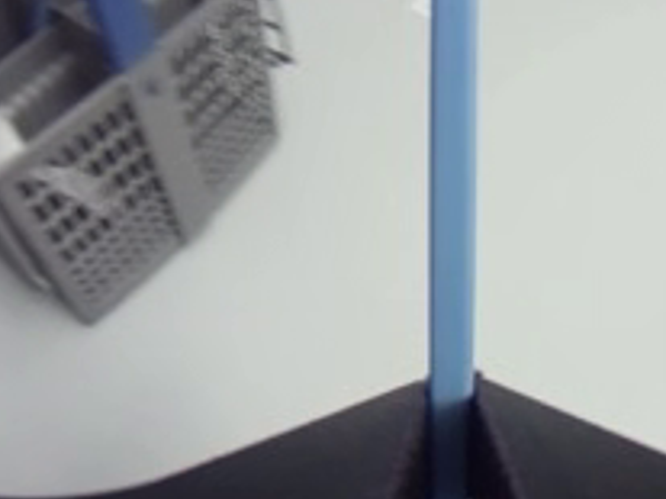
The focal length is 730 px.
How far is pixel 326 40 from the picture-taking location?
42.8 cm

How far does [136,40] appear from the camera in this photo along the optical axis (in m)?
0.248

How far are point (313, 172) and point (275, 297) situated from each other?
7.4 centimetres

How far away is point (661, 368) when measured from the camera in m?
0.304

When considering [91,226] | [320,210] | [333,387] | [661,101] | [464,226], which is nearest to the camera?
[464,226]

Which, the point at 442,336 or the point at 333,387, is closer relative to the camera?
the point at 442,336

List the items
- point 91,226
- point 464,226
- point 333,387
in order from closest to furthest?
point 464,226, point 91,226, point 333,387

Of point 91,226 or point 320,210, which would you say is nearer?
point 91,226

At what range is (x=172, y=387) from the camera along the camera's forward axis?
0.317 metres

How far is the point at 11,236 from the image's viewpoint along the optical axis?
0.260 m

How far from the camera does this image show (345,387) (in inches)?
12.31

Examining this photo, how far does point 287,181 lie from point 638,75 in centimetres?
21.7

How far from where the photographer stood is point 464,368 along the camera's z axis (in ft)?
0.318

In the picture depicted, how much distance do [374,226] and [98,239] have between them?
132mm

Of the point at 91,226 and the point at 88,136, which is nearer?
the point at 88,136

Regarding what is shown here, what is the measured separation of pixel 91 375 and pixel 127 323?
1.18 inches

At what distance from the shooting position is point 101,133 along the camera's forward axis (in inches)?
10.50

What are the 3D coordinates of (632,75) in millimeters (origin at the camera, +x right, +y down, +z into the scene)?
(176, -103, 400)

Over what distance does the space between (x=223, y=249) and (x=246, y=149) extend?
0.050 meters

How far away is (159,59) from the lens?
0.262 metres

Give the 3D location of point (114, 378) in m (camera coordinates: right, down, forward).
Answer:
(-0.101, 0.059, 0.321)

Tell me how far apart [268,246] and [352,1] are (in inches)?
7.30

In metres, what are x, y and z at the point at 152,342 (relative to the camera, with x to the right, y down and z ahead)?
(-0.084, 0.043, 0.330)
